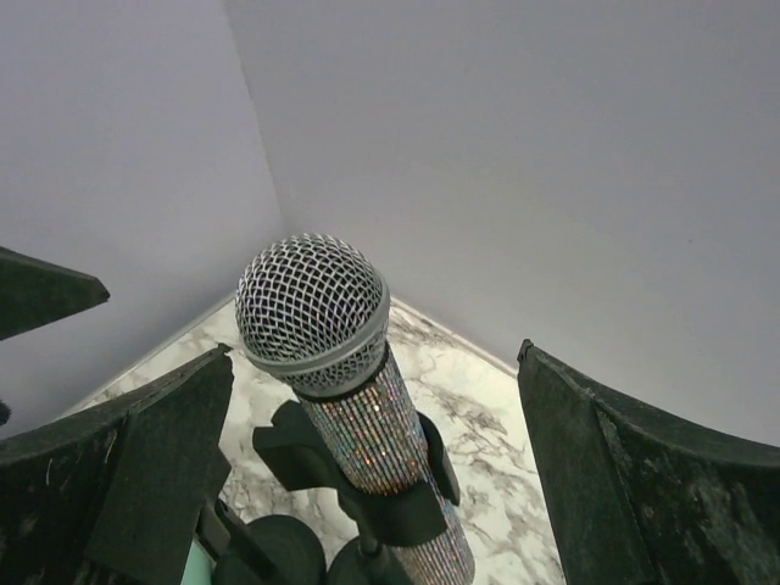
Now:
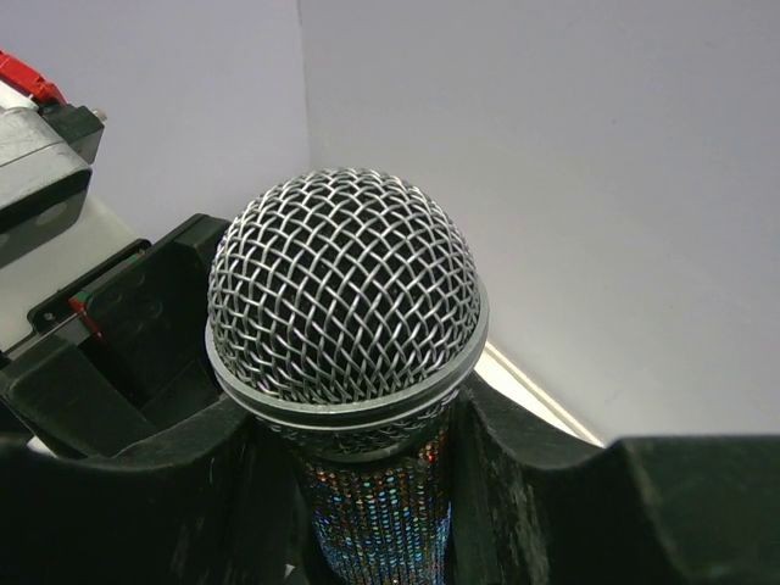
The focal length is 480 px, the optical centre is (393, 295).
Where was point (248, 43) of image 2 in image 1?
[208, 124]
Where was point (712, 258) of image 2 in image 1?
[613, 231]
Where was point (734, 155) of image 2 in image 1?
[604, 150]
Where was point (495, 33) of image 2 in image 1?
[410, 86]
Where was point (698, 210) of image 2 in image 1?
[593, 195]
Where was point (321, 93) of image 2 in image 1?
[278, 153]
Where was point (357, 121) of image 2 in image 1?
[314, 172]
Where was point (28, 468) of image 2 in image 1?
on the gripper
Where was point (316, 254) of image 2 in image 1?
[296, 268]
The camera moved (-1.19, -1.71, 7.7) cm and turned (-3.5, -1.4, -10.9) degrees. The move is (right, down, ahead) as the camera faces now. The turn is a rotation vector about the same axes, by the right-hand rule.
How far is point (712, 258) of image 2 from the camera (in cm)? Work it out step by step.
Match in image 1: (613, 231)
Lens distortion: small
With the camera's turn undone = (613, 231) rotated by (3.5, 1.4, 10.9) degrees = (640, 245)
Parallax in x = 640 - 712 = -72 px
Pixels from centre = 640 - 393 = 247 px
Depth = (focal length * move right - pixels from centre * move ahead) / parallax = (480 * (-1.19) - 247 * 7.7) / (-72) = (-571.2 - 1901.9) / (-72) = -2473.1 / (-72) = 34.3 cm
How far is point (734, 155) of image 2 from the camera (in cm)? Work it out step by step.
Match in image 1: (604, 150)
Lens distortion: small
With the camera's turn undone = (604, 150) rotated by (3.5, 1.4, 10.9) degrees = (649, 161)
Parallax in x = 649 - 734 = -85 px
Pixels from centre = 649 - 393 = 256 px
Depth = (focal length * move right - pixels from centre * move ahead) / parallax = (480 * (-1.19) - 256 * 7.7) / (-85) = (-571.2 - 1971.2) / (-85) = -2542.4 / (-85) = 29.9 cm
